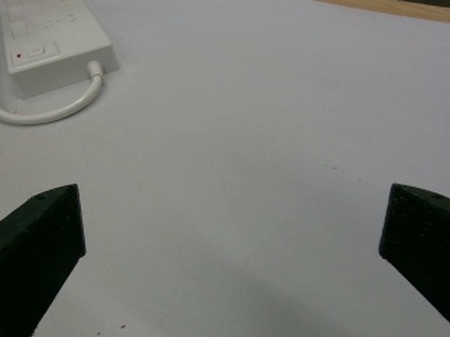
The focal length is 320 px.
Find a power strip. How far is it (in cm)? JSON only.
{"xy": [54, 36], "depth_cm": 27.8}
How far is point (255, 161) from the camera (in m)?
0.20
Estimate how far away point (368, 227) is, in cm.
16.0
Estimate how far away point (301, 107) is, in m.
0.23
